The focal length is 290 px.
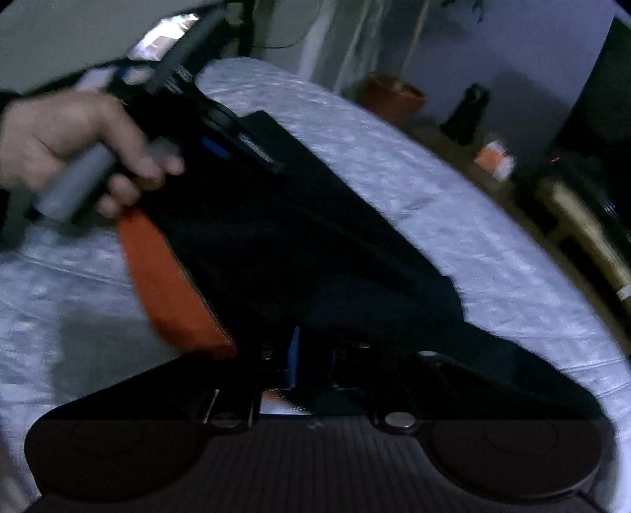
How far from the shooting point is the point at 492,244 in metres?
0.367

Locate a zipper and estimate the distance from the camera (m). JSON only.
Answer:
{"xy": [210, 316], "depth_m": 0.203}

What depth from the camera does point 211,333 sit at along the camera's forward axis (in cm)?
19.6

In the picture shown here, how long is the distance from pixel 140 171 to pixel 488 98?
1.087 metres

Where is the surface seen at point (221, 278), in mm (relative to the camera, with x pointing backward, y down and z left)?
(-219, 6, 74)

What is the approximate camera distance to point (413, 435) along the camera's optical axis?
51 mm

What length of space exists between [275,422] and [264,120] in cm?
43.1

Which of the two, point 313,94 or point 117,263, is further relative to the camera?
point 313,94

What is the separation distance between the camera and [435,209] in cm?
37.6

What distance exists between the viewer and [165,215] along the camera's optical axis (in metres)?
0.235

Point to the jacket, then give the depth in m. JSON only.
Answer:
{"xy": [316, 245], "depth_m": 0.256}

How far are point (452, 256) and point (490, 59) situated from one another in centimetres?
106.5

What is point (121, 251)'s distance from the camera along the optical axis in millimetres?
222

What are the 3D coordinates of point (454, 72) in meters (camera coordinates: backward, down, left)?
(-0.906, -0.821, -0.568)

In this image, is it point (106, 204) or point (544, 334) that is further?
point (544, 334)

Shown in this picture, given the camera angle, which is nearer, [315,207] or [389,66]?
[315,207]

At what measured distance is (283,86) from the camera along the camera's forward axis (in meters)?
0.528

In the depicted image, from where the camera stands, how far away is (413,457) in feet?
0.146
